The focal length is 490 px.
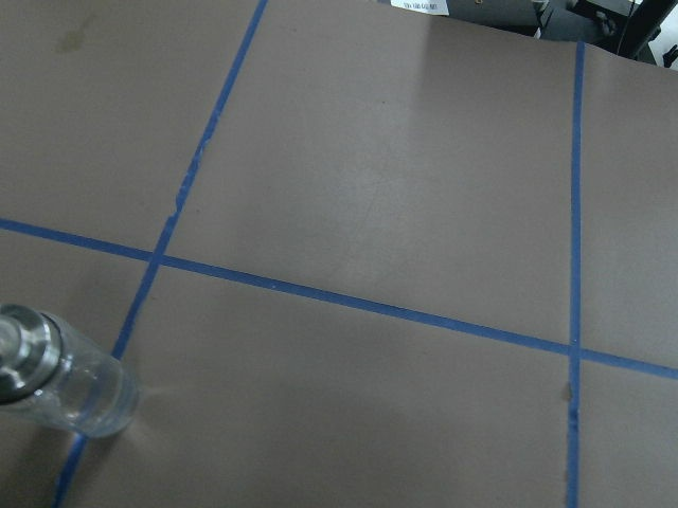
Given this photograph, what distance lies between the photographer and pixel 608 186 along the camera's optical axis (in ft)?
1.783

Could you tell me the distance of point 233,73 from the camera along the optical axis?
1.826 ft

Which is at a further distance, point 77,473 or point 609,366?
point 609,366

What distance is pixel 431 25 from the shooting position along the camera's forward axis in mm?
617

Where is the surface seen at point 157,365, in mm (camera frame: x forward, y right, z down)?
(419, -157, 97)

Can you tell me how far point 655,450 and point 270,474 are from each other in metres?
0.338

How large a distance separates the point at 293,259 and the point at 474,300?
0.178 meters

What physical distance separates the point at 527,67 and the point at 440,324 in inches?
14.07

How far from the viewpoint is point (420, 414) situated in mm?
425

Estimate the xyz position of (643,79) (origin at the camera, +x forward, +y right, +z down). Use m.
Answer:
(0.616, 0.383, -0.218)

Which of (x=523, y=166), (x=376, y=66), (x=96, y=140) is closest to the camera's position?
(x=96, y=140)

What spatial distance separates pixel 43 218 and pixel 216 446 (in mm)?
270

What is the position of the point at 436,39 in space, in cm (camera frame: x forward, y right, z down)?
(60.8, 12.0, -26.4)

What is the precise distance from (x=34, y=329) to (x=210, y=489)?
19.8 centimetres

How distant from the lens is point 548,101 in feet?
1.921

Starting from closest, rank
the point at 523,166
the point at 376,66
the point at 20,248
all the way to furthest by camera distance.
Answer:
the point at 20,248
the point at 523,166
the point at 376,66

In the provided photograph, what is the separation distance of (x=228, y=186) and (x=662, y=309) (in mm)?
453

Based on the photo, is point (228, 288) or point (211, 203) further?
point (211, 203)

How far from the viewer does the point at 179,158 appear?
0.505 m

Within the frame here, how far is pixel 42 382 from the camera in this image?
274 millimetres

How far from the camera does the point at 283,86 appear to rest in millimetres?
556

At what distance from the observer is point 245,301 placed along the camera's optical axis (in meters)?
0.450

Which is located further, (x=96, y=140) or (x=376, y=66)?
(x=376, y=66)
